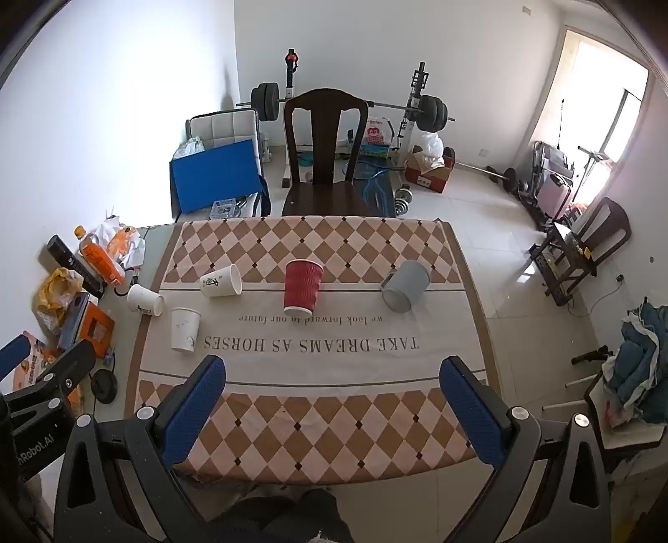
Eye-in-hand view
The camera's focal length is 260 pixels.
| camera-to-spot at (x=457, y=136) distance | 210 centimetres |
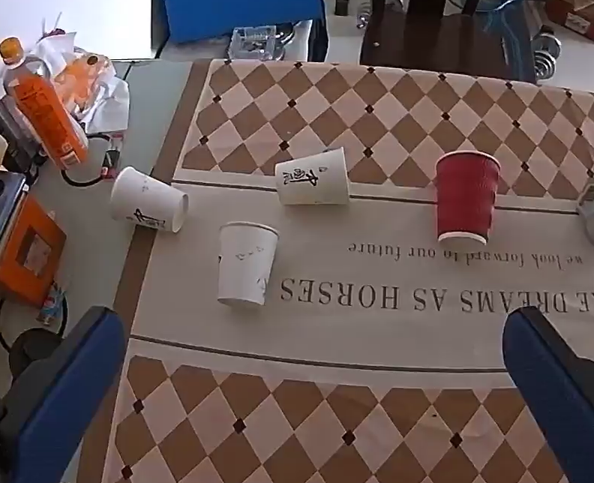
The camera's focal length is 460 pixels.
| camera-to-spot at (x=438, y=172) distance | 58 centimetres |
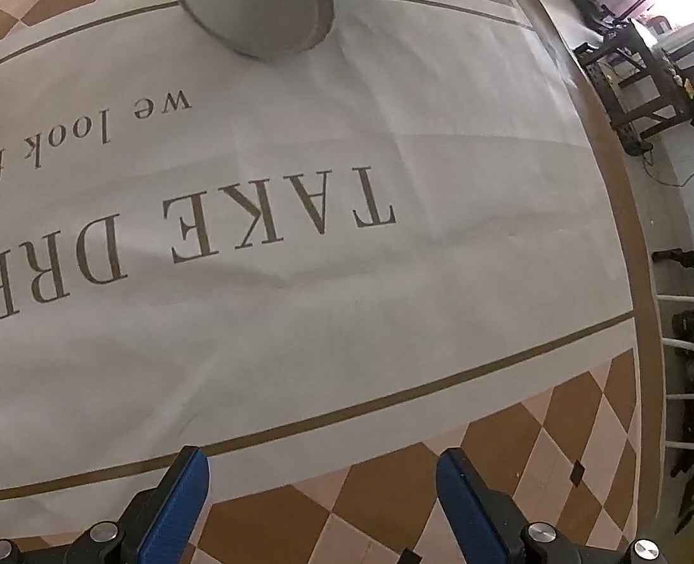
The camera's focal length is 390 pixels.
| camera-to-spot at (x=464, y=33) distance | 21 centimetres |
